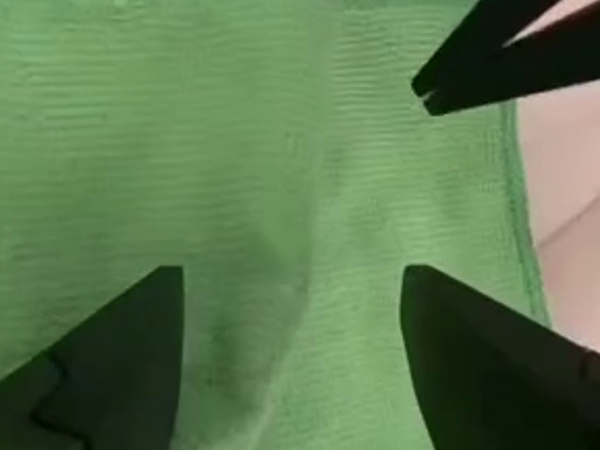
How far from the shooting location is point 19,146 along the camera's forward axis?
0.396ft

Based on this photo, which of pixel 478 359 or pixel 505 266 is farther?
pixel 505 266

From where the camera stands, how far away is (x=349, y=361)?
16.2cm

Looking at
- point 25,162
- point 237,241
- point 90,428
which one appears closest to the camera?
point 90,428

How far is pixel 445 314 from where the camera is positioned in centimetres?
9.1

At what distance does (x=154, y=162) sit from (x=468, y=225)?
9.0 centimetres

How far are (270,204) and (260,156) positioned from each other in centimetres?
1.1

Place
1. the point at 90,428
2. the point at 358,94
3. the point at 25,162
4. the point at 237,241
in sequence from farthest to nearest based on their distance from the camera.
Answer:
1. the point at 358,94
2. the point at 237,241
3. the point at 25,162
4. the point at 90,428

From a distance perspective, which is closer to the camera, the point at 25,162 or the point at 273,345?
the point at 25,162

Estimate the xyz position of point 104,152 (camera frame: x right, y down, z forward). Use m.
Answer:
(-0.039, -0.014, 0.130)

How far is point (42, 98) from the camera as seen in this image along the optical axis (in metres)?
0.123

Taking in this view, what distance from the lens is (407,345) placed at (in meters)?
0.108

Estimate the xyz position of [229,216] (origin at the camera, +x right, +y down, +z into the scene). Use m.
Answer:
(-0.016, -0.002, 0.147)

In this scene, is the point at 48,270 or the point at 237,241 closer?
the point at 48,270

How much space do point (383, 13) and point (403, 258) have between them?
6.6 centimetres

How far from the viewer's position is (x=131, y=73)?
5.29 inches

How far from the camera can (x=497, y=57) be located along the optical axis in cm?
12.6

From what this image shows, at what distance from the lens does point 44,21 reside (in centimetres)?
12.5

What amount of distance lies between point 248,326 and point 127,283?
0.029 metres

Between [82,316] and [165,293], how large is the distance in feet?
0.132

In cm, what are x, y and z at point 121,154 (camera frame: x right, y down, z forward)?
(-3.6, -1.4, 13.2)

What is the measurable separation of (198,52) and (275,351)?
0.224 feet

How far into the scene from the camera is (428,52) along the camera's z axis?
0.188 metres
